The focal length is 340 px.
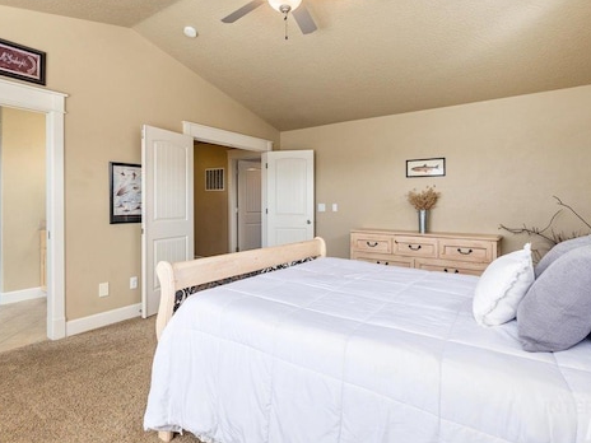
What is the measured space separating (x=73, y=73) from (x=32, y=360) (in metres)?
2.44

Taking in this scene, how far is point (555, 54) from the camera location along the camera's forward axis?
2956 millimetres

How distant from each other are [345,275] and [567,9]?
255 centimetres

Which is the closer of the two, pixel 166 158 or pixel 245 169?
pixel 166 158

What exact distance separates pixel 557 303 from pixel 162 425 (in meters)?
1.70

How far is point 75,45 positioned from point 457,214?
14.3 ft

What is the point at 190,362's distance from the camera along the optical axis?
1.58 m

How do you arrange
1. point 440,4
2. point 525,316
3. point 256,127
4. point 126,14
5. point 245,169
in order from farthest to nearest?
point 245,169 → point 256,127 → point 126,14 → point 440,4 → point 525,316

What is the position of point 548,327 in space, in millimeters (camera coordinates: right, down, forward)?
(775, 324, 1073)

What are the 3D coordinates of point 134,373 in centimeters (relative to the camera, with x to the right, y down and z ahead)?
(-112, 105, 241)

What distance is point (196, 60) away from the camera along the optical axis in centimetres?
375

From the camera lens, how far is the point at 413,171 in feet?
14.2

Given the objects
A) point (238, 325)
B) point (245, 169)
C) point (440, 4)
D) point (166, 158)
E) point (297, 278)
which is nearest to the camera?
point (238, 325)

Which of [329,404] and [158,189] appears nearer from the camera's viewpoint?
[329,404]

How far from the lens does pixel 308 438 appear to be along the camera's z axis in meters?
1.26

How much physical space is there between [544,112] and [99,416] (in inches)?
182

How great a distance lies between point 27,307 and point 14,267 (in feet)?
1.89

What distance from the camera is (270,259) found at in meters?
2.35

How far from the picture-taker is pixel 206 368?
1.52 metres

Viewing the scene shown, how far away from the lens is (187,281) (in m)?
1.80

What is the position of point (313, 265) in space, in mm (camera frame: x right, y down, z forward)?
(129, 308, 2453)

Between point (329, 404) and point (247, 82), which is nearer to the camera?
point (329, 404)

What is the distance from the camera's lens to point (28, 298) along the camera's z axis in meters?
4.30
